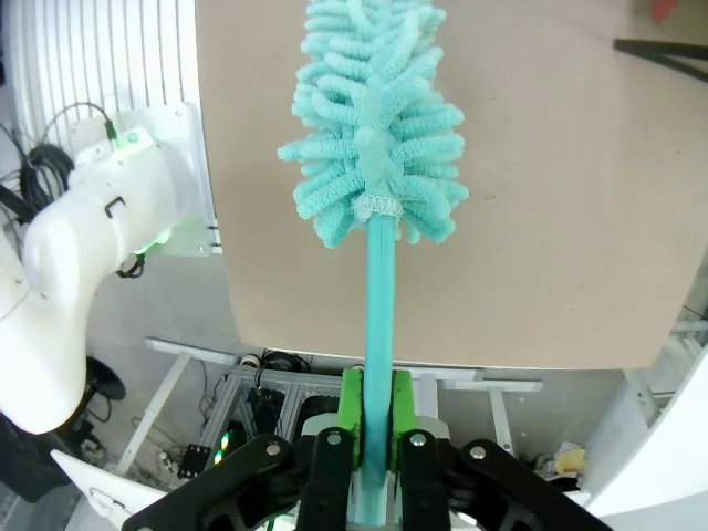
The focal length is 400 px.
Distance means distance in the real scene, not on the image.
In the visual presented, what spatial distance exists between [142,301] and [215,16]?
1.720 metres

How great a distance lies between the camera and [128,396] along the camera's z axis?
2188mm

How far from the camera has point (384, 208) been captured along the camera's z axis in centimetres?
13.0

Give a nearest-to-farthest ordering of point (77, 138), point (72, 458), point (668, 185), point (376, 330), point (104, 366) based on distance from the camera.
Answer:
point (376, 330), point (668, 185), point (77, 138), point (72, 458), point (104, 366)

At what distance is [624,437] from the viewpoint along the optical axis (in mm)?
1406

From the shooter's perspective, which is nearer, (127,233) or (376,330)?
(376,330)

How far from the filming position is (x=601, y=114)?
1.014 feet

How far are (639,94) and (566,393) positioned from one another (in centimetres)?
165.7

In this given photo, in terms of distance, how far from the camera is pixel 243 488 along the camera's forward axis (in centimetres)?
8.8

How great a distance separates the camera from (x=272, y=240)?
0.427 meters

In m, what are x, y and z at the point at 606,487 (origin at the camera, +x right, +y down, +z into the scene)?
(0.571, 0.478, 0.675)

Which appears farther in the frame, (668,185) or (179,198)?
(179,198)

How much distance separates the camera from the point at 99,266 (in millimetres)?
376

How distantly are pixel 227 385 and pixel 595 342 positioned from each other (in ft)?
5.267

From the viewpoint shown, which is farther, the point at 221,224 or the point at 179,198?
the point at 179,198

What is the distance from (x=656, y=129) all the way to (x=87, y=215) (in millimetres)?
609

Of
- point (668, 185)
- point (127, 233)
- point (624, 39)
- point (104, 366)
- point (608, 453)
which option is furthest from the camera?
point (104, 366)

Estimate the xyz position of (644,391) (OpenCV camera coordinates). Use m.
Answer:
(0.633, 0.254, 0.676)

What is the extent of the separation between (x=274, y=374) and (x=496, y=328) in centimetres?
138.2

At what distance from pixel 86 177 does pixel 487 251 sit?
1.604 ft

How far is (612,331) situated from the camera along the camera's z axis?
0.436 metres

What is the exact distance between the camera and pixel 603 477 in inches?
58.34

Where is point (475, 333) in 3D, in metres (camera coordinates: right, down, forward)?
(0.146, 0.071, 0.459)
